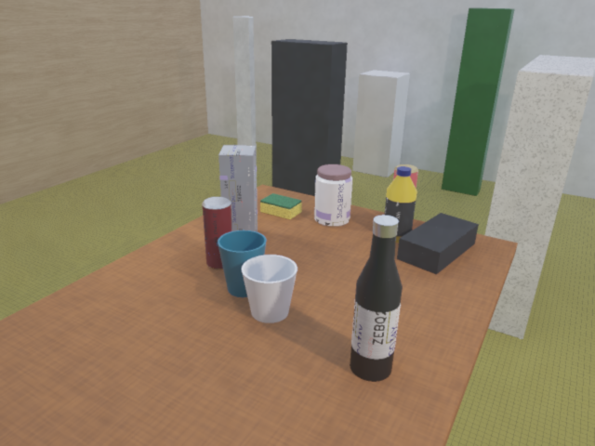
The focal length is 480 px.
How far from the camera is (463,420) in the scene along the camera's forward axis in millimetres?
1657

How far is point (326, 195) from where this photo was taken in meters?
1.071

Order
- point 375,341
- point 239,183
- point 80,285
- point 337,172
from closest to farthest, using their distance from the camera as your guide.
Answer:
point 375,341 → point 80,285 → point 239,183 → point 337,172

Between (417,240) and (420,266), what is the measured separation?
51mm

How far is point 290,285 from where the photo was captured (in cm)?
75.1

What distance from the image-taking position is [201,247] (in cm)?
100.4

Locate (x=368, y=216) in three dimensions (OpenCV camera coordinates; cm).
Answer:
(17.3, -1.5, 116.2)

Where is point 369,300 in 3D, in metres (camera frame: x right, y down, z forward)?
(0.091, 0.099, 0.606)

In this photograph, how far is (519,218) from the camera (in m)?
1.887

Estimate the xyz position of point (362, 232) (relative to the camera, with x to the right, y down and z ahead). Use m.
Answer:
(0.146, 0.022, 1.081)

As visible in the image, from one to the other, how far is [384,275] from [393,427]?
0.613ft

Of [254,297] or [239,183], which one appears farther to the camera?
[239,183]

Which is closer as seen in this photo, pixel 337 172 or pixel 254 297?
pixel 254 297

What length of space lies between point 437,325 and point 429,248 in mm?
183

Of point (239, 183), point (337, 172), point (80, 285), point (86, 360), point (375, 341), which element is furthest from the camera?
point (337, 172)

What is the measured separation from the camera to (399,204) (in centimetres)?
100.2

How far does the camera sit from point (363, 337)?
632mm

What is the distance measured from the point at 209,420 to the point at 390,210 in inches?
23.32

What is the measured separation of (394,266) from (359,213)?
58.4 cm

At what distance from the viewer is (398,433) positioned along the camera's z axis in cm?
57.9

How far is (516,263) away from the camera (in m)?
1.956

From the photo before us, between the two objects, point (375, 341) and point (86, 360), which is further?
point (86, 360)

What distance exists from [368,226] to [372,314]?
518 millimetres
